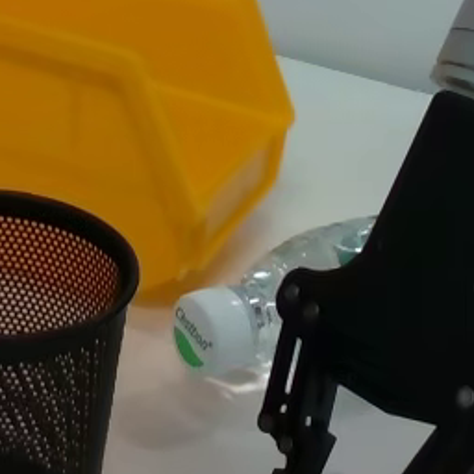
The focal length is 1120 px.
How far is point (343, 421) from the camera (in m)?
0.436
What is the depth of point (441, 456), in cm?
29.3
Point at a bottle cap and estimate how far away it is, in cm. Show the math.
Location: (213, 323)
Opposite edges: (202, 291), (225, 373)
Apparent size = sqrt((225 - 202)**2 + (373 - 291)**2) = 85 px
Real size ~ 3.1 cm
Depth = focal length * real size / apparent size = 1120 * 3.1 / 85 = 40.8 cm
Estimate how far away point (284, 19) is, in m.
0.855
